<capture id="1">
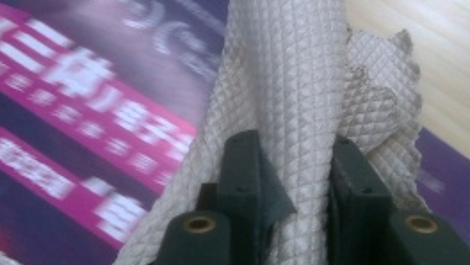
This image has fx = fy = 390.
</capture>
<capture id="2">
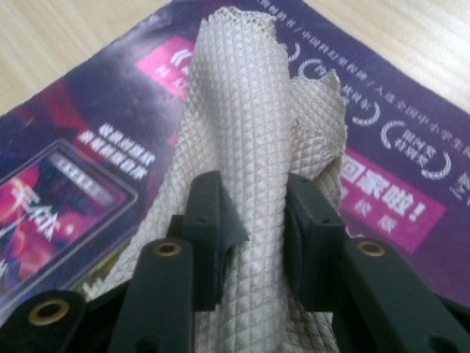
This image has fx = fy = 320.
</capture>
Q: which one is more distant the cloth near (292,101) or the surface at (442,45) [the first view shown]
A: the surface at (442,45)
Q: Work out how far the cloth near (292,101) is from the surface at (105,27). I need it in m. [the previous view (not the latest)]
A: 0.083m
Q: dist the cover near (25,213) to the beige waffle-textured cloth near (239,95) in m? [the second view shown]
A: 0.087m
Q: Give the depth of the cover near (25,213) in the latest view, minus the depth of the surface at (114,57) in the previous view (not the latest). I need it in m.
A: -0.020m
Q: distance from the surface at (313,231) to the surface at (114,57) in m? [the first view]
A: 0.090m
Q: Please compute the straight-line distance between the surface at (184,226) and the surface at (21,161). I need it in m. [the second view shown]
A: 0.089m
